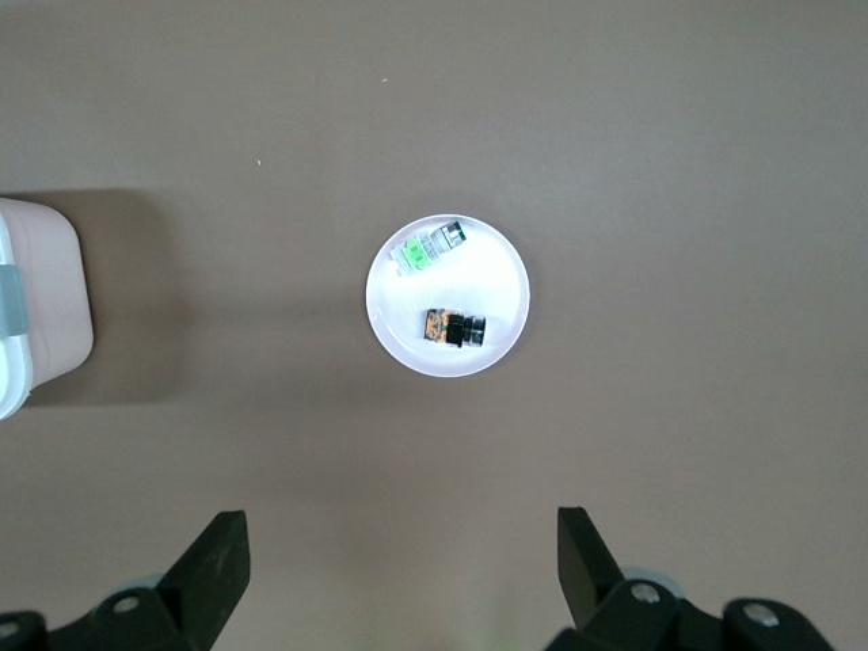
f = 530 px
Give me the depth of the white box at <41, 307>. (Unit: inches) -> approximately 20.8 inches
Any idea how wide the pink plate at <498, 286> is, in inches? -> approximately 7.4 inches
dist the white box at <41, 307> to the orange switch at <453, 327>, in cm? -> approximately 42.7 centimeters
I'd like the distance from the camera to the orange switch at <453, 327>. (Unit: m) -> approximately 0.598 meters
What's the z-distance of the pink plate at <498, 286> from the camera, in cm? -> approximately 60.2 centimeters
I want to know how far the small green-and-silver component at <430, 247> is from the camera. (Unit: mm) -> approximately 573 millimeters
